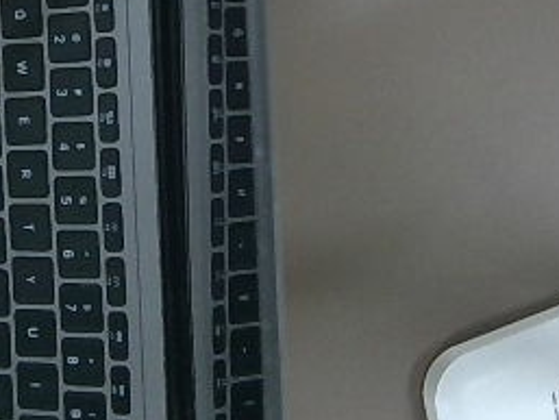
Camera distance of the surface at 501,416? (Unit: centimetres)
64.1
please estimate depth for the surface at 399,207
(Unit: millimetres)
609
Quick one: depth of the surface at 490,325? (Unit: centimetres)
64.5
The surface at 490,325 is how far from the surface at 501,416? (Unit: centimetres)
5.6
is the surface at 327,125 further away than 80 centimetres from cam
Nope
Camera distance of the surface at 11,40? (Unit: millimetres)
334
